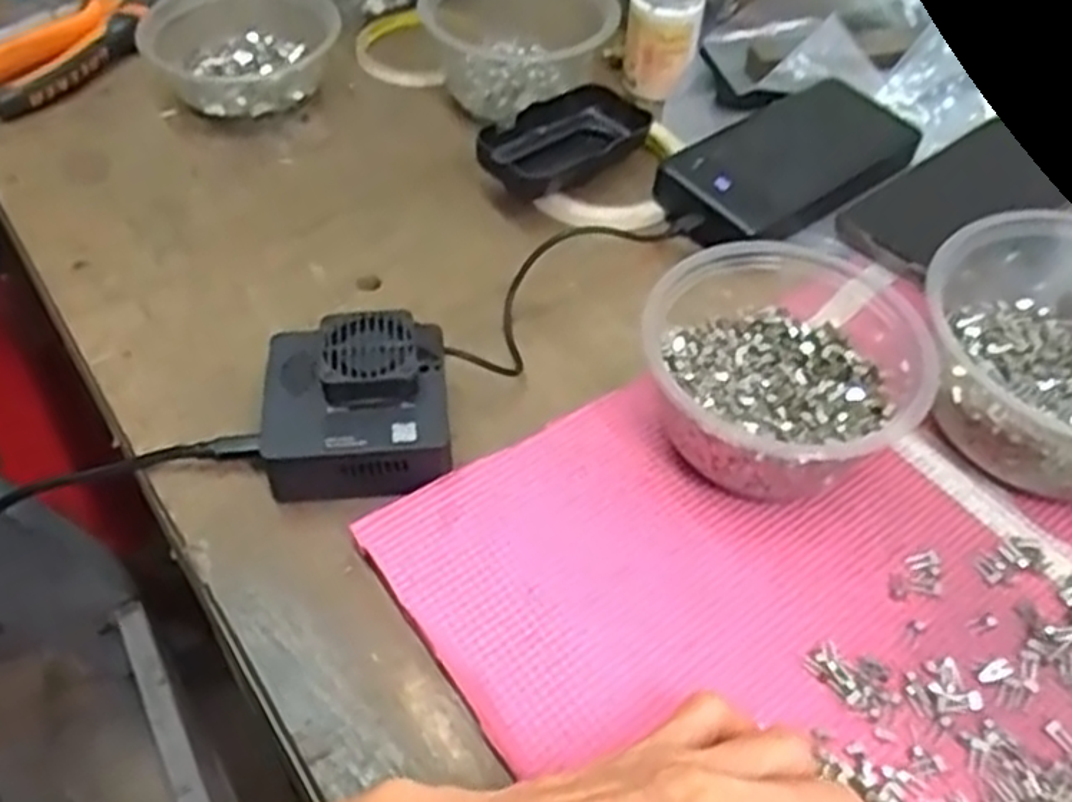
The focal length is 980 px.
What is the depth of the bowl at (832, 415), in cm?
42.6
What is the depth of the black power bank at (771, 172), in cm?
55.3
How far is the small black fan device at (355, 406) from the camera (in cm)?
42.6
